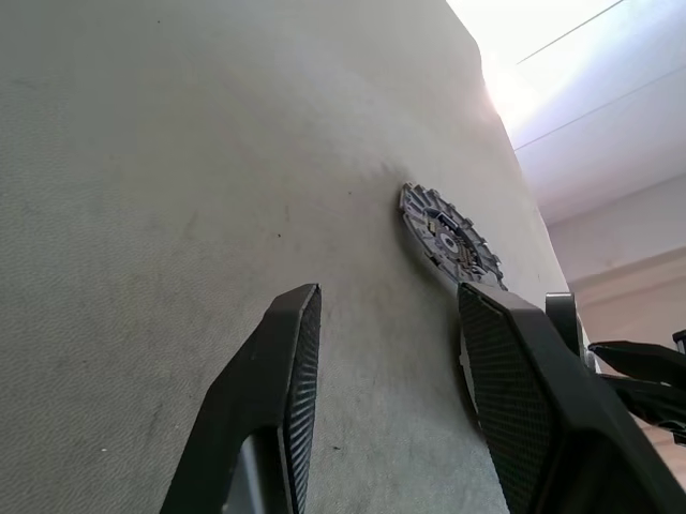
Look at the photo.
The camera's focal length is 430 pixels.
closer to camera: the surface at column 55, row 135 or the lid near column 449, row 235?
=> The surface at column 55, row 135 is in front.
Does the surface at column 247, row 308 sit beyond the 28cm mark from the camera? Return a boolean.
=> False
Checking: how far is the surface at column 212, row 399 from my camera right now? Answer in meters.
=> 0.070m, roughly.
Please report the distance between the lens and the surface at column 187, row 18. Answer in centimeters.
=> Somewhere near 17.7cm.
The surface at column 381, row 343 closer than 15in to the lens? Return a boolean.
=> True
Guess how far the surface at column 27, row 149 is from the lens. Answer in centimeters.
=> I'd say 10.9cm.
